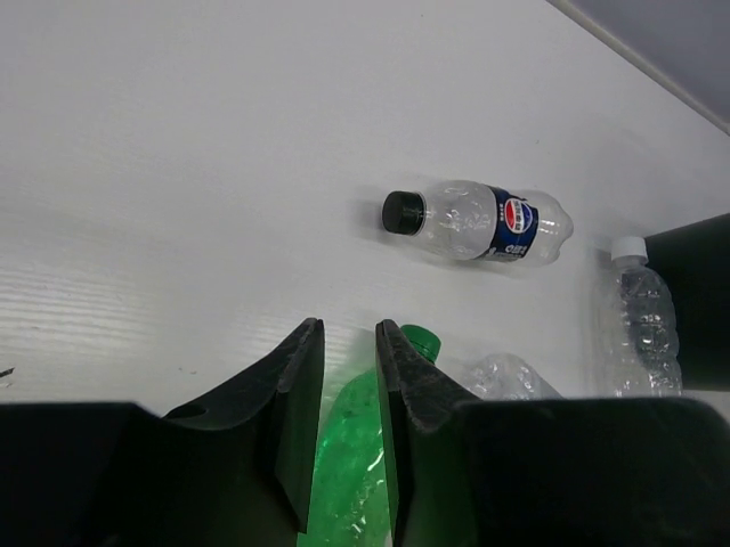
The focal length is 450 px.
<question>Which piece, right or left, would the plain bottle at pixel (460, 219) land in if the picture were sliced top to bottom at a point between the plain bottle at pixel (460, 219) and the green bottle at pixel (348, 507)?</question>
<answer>right</answer>
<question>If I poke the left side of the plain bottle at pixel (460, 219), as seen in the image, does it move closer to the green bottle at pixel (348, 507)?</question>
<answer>no</answer>
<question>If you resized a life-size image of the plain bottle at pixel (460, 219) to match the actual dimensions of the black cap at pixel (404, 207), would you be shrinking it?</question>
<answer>yes</answer>
